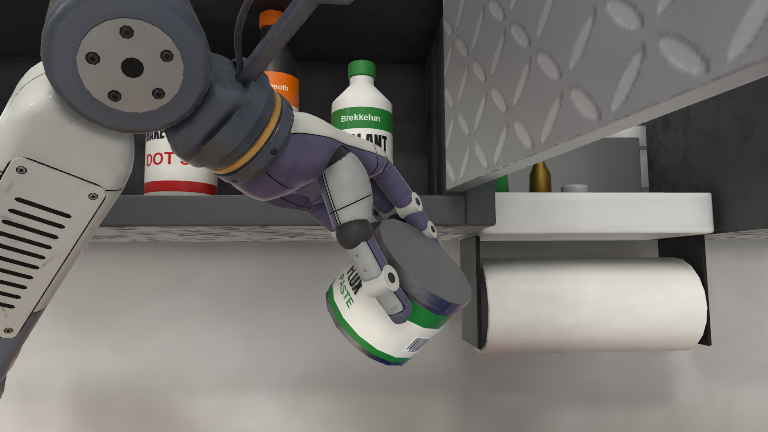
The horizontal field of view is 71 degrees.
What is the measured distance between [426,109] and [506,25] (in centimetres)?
40.2

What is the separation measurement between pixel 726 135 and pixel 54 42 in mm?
706

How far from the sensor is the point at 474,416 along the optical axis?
805mm

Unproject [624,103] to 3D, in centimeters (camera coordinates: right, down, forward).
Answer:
(12.1, -5.6, 27.2)

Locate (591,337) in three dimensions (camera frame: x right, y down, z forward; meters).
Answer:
(0.256, 0.150, 0.666)

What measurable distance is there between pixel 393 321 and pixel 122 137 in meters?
0.185

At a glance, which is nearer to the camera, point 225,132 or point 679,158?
point 225,132

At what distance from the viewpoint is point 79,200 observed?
0.870 feet

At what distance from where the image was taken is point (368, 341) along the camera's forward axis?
1.178 feet

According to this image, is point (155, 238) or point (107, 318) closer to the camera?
point (155, 238)

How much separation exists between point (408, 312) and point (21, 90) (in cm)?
23.4

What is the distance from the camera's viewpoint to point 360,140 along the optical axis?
1.172 ft

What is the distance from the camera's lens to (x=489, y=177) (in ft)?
1.462

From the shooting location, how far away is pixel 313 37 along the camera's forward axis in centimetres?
71.5

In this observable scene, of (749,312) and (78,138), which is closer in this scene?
(78,138)

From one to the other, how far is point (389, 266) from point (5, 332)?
0.213 metres

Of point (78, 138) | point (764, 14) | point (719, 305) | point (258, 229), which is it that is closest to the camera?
point (764, 14)

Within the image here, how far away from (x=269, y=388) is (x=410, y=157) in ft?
1.300

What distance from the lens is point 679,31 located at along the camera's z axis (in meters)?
0.237

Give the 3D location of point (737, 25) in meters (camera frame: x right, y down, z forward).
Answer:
(0.136, -0.073, 0.208)

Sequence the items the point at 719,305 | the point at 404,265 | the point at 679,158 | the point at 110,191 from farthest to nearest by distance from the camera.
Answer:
the point at 719,305 > the point at 679,158 > the point at 404,265 > the point at 110,191

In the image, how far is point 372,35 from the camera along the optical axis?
71.0 centimetres

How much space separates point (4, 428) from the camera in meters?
0.763
